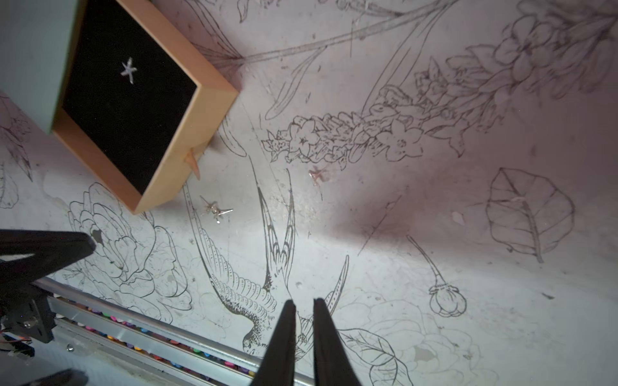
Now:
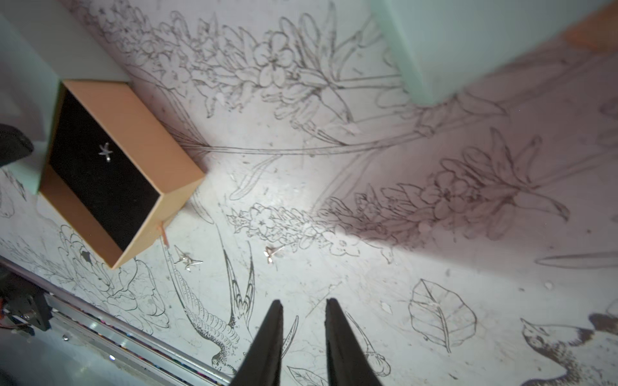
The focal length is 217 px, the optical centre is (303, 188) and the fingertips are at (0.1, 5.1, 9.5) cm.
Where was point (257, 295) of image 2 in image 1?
[299, 238]
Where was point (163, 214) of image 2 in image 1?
[193, 136]
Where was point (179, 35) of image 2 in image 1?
out of view
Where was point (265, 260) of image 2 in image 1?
[307, 189]
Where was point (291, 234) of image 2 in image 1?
[339, 147]
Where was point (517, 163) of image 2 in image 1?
out of view
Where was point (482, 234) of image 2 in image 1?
[574, 88]
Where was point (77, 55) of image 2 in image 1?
out of view
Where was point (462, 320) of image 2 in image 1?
[555, 213]
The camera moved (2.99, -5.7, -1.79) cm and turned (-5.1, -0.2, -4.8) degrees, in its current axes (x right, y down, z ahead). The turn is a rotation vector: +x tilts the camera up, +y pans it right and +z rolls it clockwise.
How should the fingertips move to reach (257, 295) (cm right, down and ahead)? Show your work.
Same point in image 1: (299, 238)
Lens distortion: small
Without the rotation = (299, 238) rotated by (5.1, 0.2, 4.8) degrees = (297, 218)
Parallax in y = 218 - 295 = -77 px
Pixels from centre = 218 - 188 = 30 px
Depth = (focal length · move down - pixels from centre · move ahead) / parallax = (217 · (-5.7) - 30 · (-1.79)) / (-77) = (-1236.9 - (-53.7)) / (-77) = -1183.2 / (-77) = 15.4 cm
Right of the camera ≈ -3.3 cm
Down from the camera ≈ 7.1 cm
Offset = (right, down, depth) - fingertips = (-3.3, 7.1, 15.4) - (0.1, 5.1, 9.5) = (-3.4, 2.0, 5.9) cm
Between the fingers? no
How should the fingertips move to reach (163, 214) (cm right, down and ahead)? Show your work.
Same point in image 1: (193, 136)
Lens distortion: small
Without the rotation = (193, 136) rotated by (5.1, 0.2, 4.8) degrees = (197, 106)
Parallax in y = 106 - 214 = -108 px
Pixels from centre = 106 - 188 = -82 px
Depth = (focal length · move down - pixels from centre · move ahead) / parallax = (217 · (-5.7) - (-82) · (-1.79)) / (-108) = (-1236.9 - 146.78) / (-108) = -1383.68 / (-108) = 12.8 cm
Right of the camera = (x - centre x) · depth / focal length = (163 - 303) · 12.8 / 217 = -8.3 cm
Down from the camera = (y - centre y) · depth / focal length = (214 - 188) · 12.8 / 217 = 1.5 cm
Offset = (right, down, depth) - fingertips = (-8.3, 1.5, 12.8) - (0.1, 5.1, 9.5) = (-8.4, -3.6, 3.3) cm
Between the fingers? no
